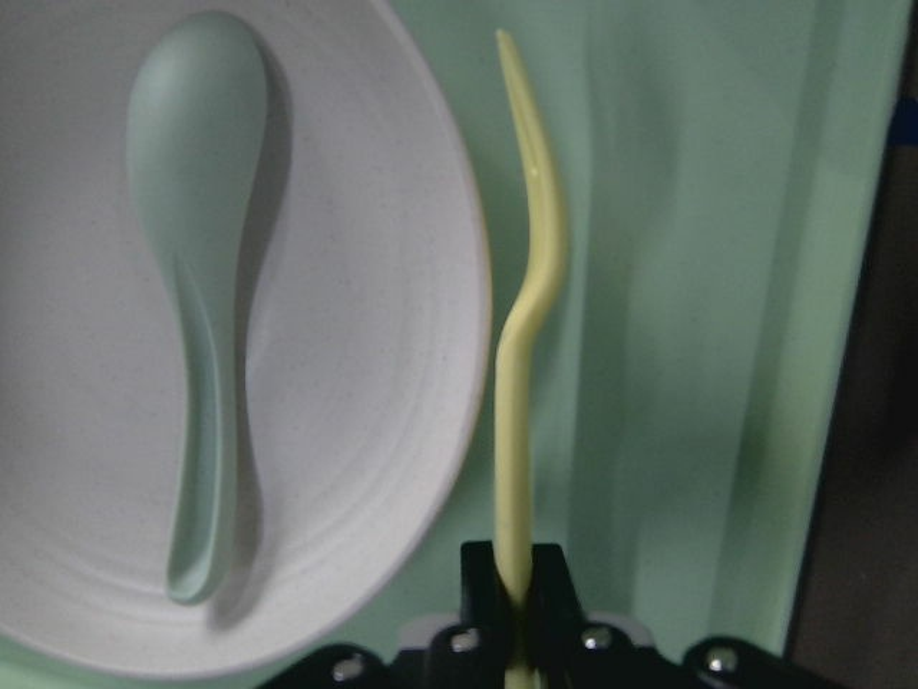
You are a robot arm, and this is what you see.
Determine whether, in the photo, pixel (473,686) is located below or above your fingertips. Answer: Below
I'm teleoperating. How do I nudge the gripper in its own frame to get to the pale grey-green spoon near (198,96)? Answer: 7.7 cm left / 11.8 cm up / 1.5 cm forward
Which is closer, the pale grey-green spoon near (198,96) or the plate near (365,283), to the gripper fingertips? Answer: The plate
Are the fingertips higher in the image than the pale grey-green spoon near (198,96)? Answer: No
